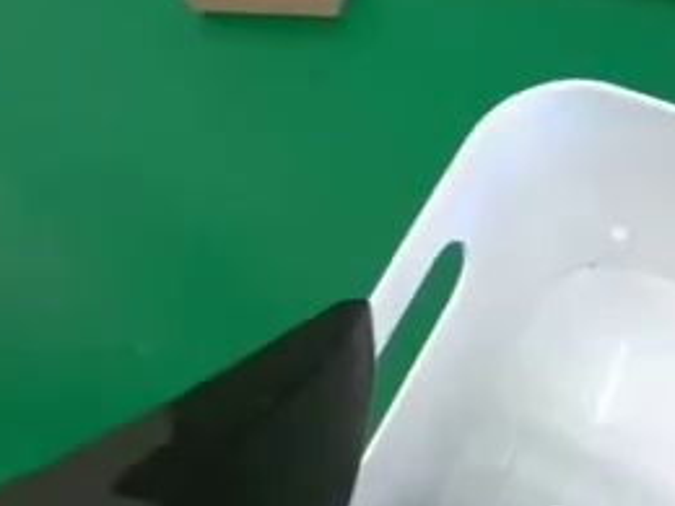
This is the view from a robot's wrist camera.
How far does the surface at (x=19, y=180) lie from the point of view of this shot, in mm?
approx. 335mm
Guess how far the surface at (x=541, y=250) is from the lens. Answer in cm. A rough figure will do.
approx. 22cm
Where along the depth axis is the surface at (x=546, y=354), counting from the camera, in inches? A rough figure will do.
approx. 9in
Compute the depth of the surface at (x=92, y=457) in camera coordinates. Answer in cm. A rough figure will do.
approx. 7cm
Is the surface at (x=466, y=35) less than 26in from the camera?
yes
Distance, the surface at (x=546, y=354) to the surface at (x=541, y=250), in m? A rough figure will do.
approx. 0.03m
